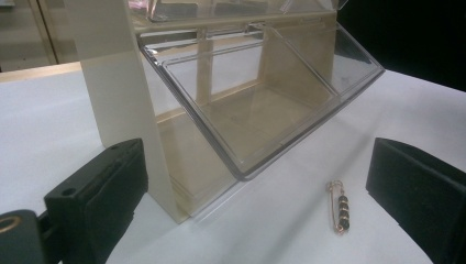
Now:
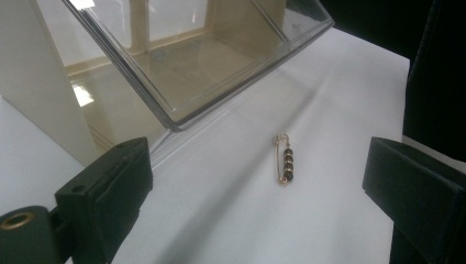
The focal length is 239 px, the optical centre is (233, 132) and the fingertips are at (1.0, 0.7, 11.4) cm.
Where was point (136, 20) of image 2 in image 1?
[201, 75]
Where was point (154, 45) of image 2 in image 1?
[215, 97]
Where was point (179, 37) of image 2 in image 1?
[236, 89]
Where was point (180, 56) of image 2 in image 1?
[237, 106]
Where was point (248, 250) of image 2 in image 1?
out of view
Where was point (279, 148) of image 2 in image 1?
[333, 195]
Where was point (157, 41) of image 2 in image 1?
[218, 93]
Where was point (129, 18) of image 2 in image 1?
[195, 74]
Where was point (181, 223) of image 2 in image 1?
out of view
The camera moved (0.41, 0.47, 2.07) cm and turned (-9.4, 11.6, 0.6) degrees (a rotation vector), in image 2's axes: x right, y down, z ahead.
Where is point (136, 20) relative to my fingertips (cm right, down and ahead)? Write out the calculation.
In image 1: (201, 75)
Lens distortion: small
With the camera's turn undone = (201, 75) rotated by (9.4, -11.6, -0.6) degrees = (145, 28)
Shift in x = 145 - 136 = 9 px, too small to triangulate
Depth ~ 25.9 cm
Right of the camera = (x - centre x) * depth / focal length = (136 - 233) * 25.9 / 239 = -10.5 cm
Down from the camera = (y - centre y) * depth / focal length = (20 - 132) * 25.9 / 239 = -12.1 cm
From the fingertips = (right, down, depth) - fingertips = (-10.5, -12.1, 25.9) - (1.0, 0.7, 11.4) = (-11.5, -12.8, 14.5) cm
Between the fingers? no
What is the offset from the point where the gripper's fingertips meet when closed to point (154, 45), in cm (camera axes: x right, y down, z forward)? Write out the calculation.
In image 1: (215, 97)
Lens distortion: small
With the camera's turn undone = (215, 97) rotated by (9.4, -11.6, -0.6) degrees = (162, 54)
Shift in y = 54 - 45 = 9 px, too small to triangulate
Depth ~ 28.7 cm
Right of the camera = (x - centre x) * depth / focal length = (154 - 233) * 28.7 / 239 = -9.5 cm
Down from the camera = (y - centre y) * depth / focal length = (45 - 132) * 28.7 / 239 = -10.4 cm
From the fingertips = (right, down, depth) - fingertips = (-9.5, -10.4, 28.7) - (1.0, 0.7, 11.4) = (-10.5, -11.1, 17.3) cm
Between the fingers? no
